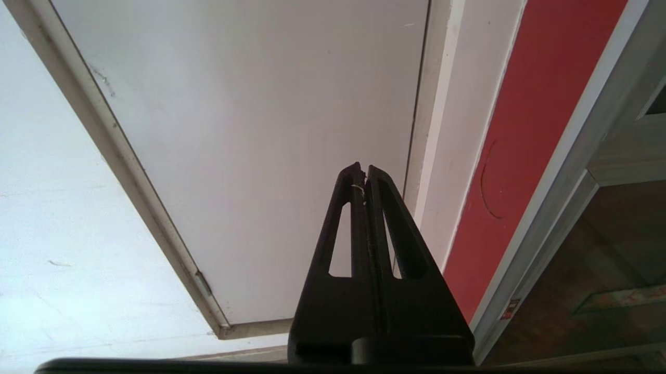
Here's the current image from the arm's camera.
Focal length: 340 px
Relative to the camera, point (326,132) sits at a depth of 58.6 centimeters.
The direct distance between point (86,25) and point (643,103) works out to 67.1 centimeters.
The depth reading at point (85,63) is 47.3 centimeters.
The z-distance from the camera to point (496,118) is 53.4 centimeters.
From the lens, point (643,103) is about 35.8 centimeters away.
